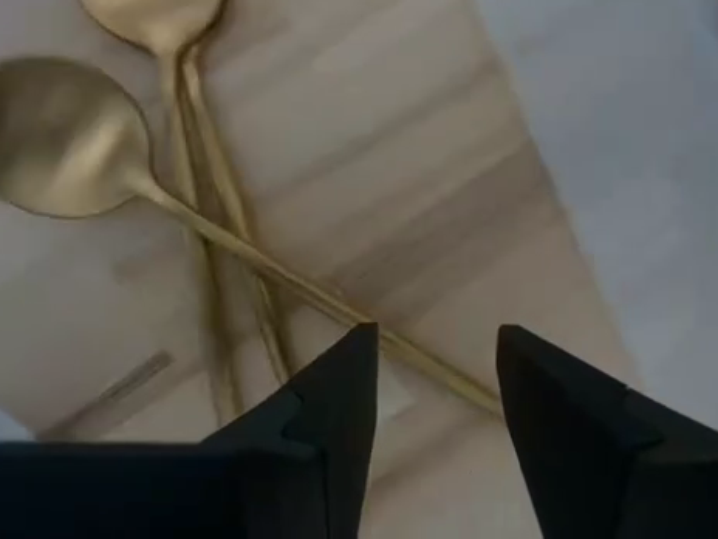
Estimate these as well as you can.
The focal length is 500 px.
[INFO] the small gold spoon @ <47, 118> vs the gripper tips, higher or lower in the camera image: higher
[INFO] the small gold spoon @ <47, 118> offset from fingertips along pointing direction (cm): 2.1
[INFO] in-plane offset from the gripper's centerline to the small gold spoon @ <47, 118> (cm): 9.1 left, 4.8 up
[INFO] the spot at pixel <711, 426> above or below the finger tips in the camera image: below
